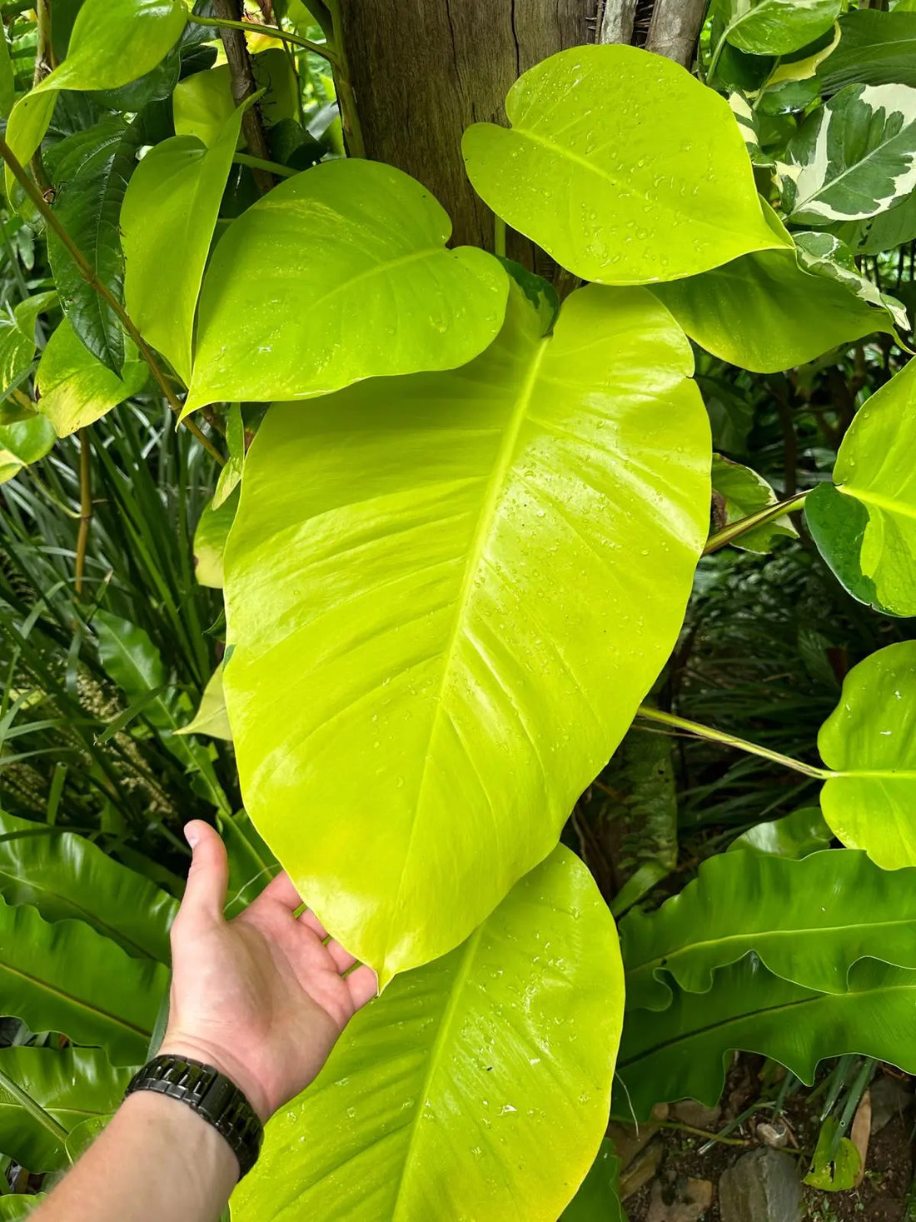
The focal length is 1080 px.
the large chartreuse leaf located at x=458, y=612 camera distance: 495 millimeters
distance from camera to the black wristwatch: 556 millimeters
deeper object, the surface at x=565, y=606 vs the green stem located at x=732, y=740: The green stem located at x=732, y=740
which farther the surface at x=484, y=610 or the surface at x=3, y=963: The surface at x=3, y=963
